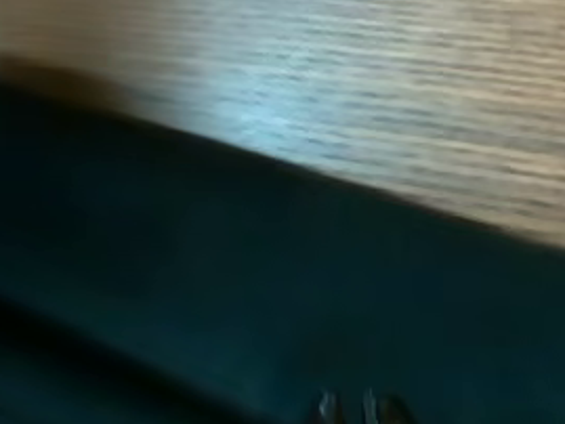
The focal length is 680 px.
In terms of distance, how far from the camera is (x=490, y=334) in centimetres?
13.0

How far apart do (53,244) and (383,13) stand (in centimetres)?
10.3

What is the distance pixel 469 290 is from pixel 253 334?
0.166 feet

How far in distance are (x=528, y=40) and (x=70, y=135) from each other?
11.5 centimetres

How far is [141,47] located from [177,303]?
0.205 ft

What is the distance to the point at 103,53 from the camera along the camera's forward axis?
6.93 inches

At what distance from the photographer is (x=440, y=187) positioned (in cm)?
13.5

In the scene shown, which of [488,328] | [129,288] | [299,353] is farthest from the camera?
[129,288]

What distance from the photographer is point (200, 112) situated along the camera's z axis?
0.533 ft

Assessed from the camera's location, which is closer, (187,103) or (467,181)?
(467,181)

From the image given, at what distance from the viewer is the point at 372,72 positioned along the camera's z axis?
14.1cm

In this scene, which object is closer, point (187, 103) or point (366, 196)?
point (366, 196)

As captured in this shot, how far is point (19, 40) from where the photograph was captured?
0.623 feet

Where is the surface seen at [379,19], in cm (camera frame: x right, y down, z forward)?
(2.0, -4.0, 14.0)

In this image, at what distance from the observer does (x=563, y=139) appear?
123 millimetres

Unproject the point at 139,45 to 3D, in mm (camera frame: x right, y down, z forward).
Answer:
(-34, -41, 170)

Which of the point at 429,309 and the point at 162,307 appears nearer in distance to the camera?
the point at 429,309

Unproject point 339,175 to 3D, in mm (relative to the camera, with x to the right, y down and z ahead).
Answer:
(13, -8, 146)

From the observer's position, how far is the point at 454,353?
13.3 cm

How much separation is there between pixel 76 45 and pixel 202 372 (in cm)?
8.9

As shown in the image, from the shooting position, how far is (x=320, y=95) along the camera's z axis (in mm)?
147

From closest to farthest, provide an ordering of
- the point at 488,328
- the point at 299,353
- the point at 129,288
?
the point at 488,328
the point at 299,353
the point at 129,288

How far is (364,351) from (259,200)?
0.040 meters
